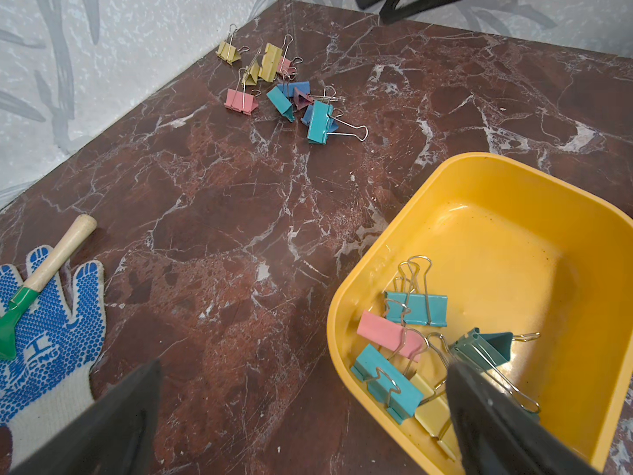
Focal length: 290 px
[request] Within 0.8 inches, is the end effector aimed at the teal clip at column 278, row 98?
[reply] no
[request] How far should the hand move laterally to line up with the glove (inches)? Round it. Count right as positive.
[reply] -9
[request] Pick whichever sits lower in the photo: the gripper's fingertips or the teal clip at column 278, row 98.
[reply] the gripper's fingertips
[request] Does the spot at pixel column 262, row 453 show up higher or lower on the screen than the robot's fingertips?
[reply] lower
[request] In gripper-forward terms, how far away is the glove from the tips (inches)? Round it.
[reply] 4
